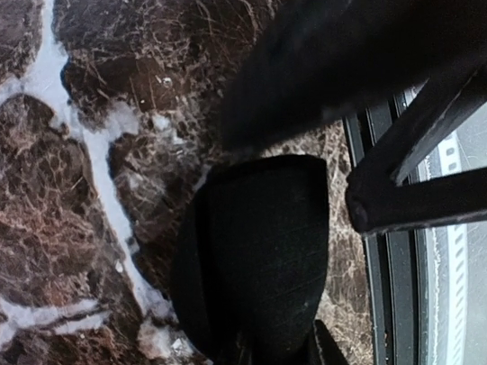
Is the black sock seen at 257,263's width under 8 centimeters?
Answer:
yes
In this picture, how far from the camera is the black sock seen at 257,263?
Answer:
Approximately 7.6 centimeters.
